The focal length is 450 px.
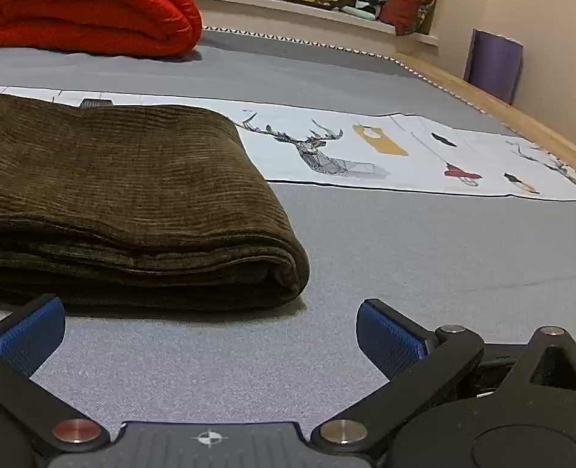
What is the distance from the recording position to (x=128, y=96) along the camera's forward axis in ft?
2.188

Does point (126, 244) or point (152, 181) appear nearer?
point (126, 244)

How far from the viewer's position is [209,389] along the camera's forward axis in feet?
0.796

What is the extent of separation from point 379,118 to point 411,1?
982 millimetres

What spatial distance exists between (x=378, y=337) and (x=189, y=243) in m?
0.173

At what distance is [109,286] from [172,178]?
0.125 meters

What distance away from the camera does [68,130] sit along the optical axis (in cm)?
38.4

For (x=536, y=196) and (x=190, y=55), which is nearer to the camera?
(x=536, y=196)

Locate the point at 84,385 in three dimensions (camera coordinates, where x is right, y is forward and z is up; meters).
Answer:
(-0.107, 0.220, -0.085)

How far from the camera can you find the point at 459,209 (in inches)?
21.60

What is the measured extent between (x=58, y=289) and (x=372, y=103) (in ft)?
2.642

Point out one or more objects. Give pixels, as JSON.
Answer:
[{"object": "pants", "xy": [83, 200]}]

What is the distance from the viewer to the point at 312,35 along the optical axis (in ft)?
4.974

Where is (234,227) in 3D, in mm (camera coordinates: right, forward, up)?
(-34, 287, 4)

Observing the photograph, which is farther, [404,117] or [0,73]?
[404,117]

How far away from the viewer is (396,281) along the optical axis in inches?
15.03

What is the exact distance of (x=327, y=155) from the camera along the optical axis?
609 mm

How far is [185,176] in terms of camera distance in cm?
36.1
